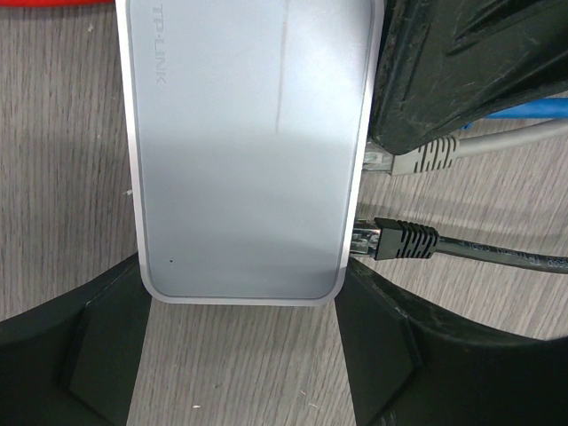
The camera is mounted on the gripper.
Prompt: Is the black plug at <399, 240> less than 8 inches from the camera? Yes or no?
Response: yes

Prompt: Quick one: how much further out is the grey plug at <426, 158> than the surface at <187, 40>, in inches? Digits only.
Response: 1.3

Prompt: If you measured straight from the black plug at <399, 240> to the grey plug at <426, 158> with a ruler, what would you get, in inches? Digits only.
Response: 1.2

Prompt: Say how far the surface at <356, 246> is from the surface at <493, 27>. Answer in inches. Digits only.
Response: 3.0

Prompt: Which would the camera see as farther away: the surface at <131, 270> or the surface at <28, 282>?
Response: surface at <28, 282>

Prompt: Relative to the camera, is the surface at <356, 246> nearer than the surface at <53, 315>? Yes or no?
Response: no

